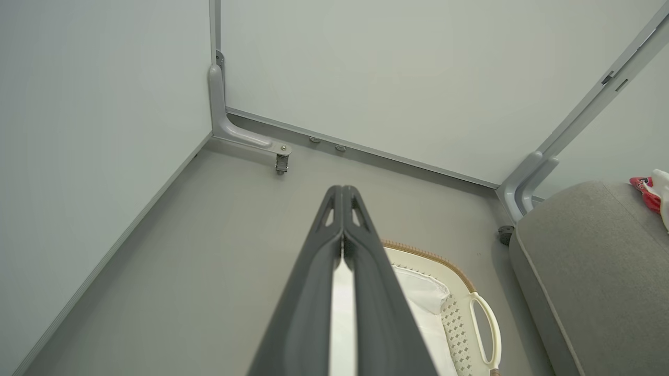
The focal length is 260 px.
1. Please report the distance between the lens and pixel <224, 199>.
26.5 inches
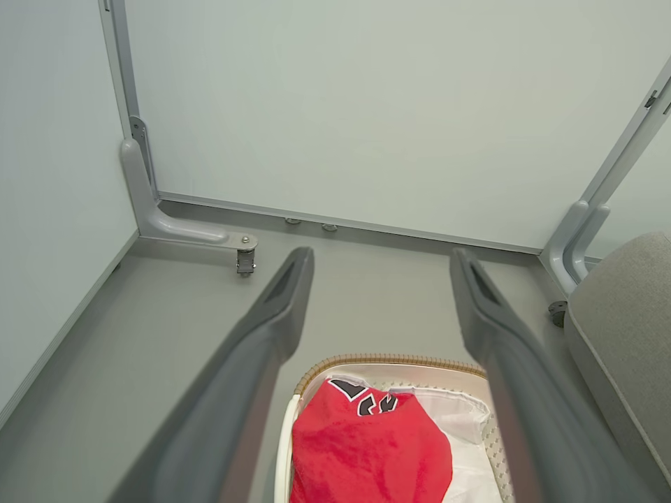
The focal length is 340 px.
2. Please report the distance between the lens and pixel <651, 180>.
28.9 inches
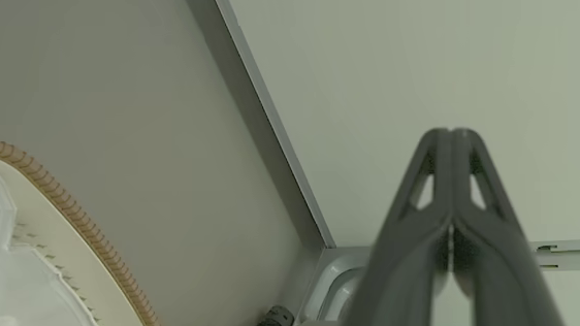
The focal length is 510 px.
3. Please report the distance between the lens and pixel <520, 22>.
25.5 inches
